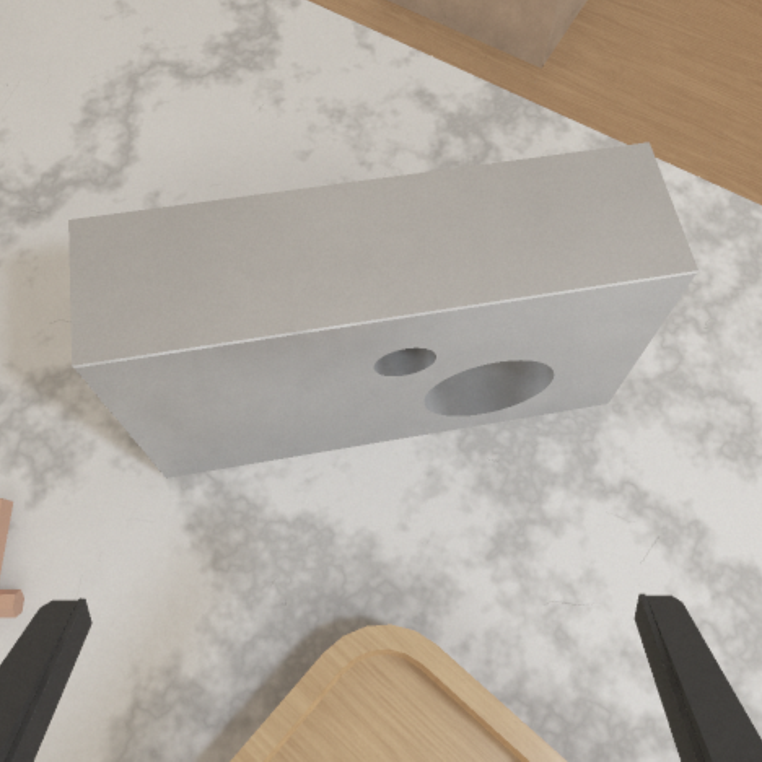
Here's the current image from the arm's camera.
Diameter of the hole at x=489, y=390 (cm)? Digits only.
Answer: 4.5
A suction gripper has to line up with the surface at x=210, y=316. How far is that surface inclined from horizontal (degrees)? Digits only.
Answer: 0
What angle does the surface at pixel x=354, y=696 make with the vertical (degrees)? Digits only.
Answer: 90
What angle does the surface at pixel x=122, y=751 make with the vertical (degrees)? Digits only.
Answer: 90
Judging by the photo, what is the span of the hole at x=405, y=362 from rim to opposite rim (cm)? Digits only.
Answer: 1.9
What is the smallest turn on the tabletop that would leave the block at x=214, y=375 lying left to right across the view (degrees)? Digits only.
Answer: 10
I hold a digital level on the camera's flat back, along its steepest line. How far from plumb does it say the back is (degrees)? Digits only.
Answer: 67
